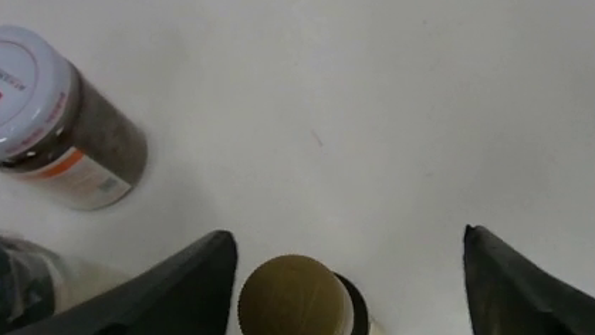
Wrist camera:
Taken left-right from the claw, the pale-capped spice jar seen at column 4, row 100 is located one hundred forty-eight millimetres left.
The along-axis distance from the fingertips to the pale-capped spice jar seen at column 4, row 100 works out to ninety-two millimetres.
